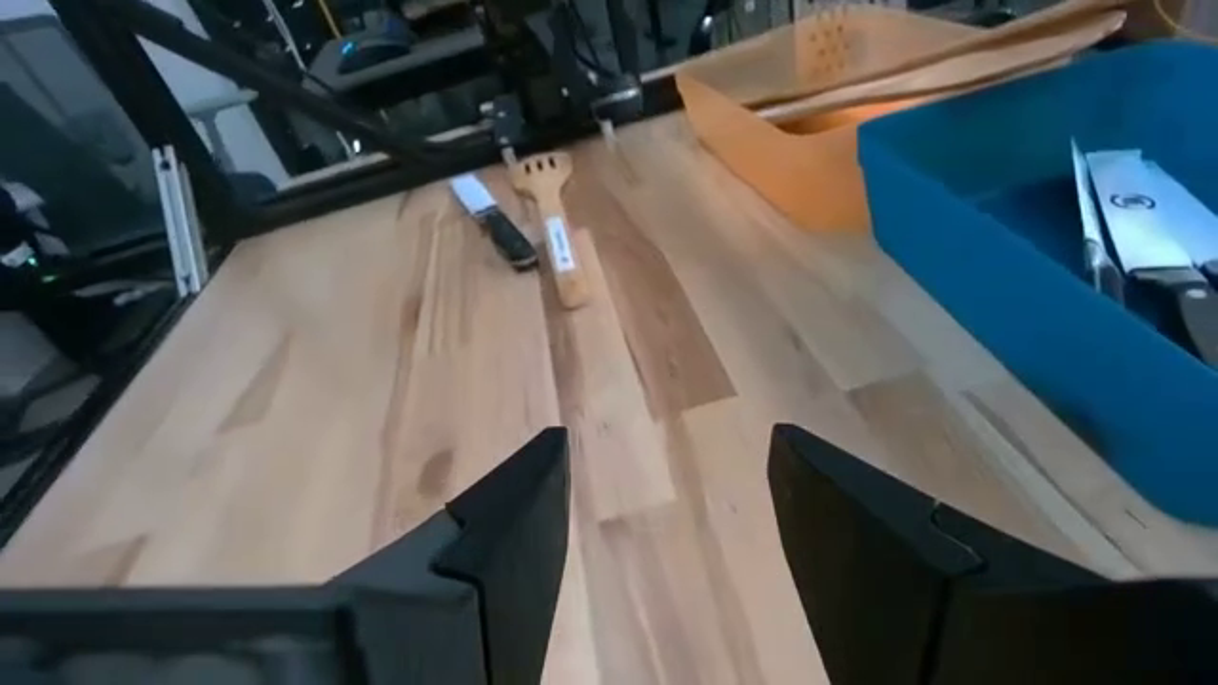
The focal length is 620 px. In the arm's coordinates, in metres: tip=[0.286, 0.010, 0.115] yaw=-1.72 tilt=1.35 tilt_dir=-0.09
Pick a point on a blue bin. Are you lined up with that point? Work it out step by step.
Blue bin: pixel (965, 158)
Going straight down, the gripper lands: below the picture
Offset right in the picture ≈ 0.183 m
Offset up in the picture ≈ 0.295 m
Picture right, in the arm's axes = (cos(yaw), sin(yaw)) = (cos(-1.72), sin(-1.72)) = (-0.149, -0.989)
Picture up, in the arm's axes = (-sin(yaw), cos(yaw)) = (0.989, -0.149)
Move = offset right * picture right + offset up * picture up = 0.183 * (-0.149, -0.989) + 0.295 * (0.989, -0.149) = (0.264, -0.225) m
Target = tip + move = (0.286, 0.010) + (0.264, -0.225) = (0.550, -0.215) m
Distance to move = sqrt(0.264^2 + (-0.225)^2) = 0.347 m
Lined up (within 0.02 m)? 0.347 >= 0.02, so no
